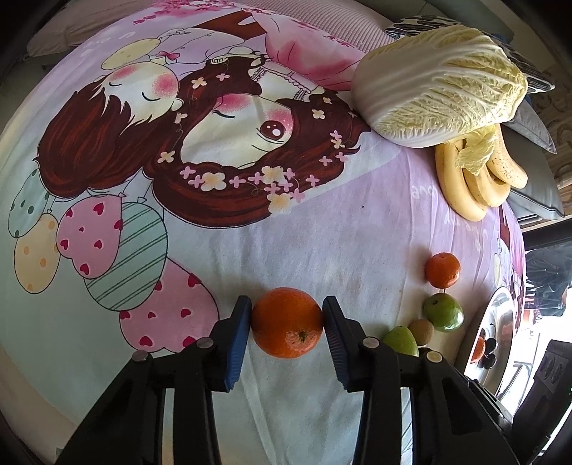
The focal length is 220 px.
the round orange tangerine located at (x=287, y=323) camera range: 10 cm
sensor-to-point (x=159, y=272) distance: 12 cm
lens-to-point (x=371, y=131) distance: 19 cm
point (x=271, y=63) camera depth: 16 cm
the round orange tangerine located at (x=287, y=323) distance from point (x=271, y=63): 23 cm
